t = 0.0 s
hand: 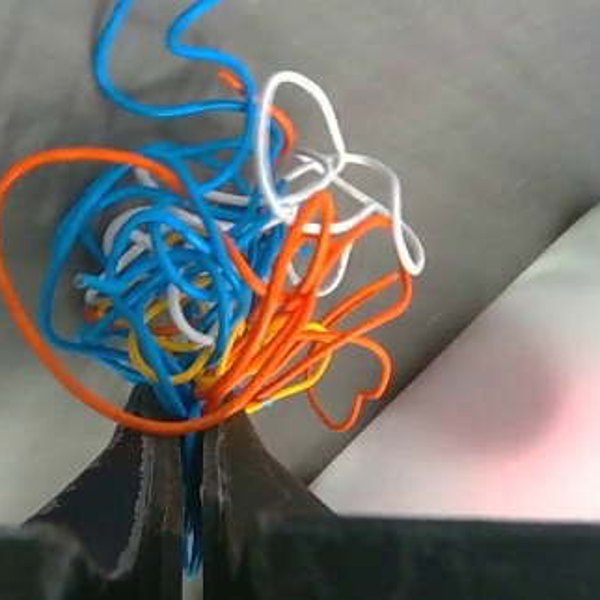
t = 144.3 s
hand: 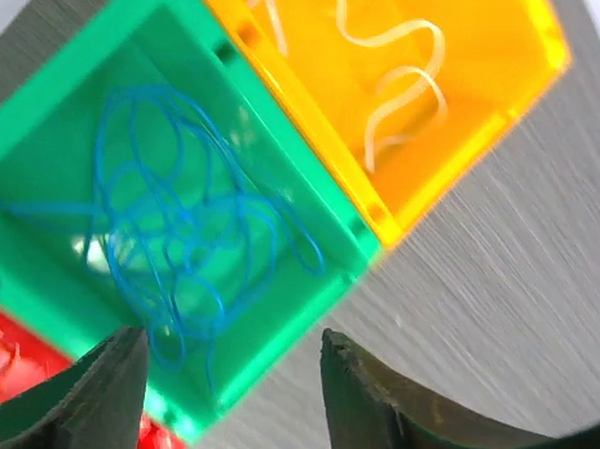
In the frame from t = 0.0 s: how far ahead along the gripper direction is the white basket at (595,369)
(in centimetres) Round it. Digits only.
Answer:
5
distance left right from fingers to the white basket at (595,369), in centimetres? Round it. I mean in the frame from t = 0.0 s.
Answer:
13 right
